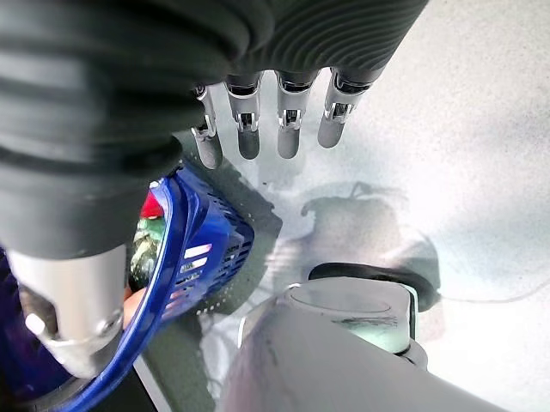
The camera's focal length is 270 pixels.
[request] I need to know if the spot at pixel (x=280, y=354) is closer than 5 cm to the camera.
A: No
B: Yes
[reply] A
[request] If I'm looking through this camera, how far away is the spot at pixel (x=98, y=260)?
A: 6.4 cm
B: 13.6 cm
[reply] A
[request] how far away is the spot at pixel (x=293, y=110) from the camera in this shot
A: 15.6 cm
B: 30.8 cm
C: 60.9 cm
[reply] A
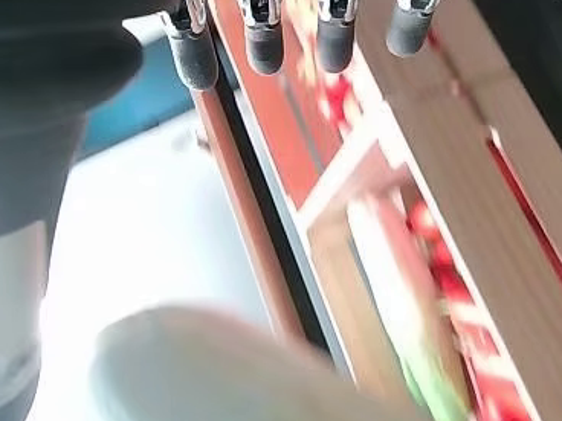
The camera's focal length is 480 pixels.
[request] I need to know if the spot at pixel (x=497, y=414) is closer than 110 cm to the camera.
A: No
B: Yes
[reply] B
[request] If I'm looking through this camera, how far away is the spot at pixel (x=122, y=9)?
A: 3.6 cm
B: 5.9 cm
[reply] B
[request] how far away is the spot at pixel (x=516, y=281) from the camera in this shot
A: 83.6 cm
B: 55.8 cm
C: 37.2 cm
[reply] C
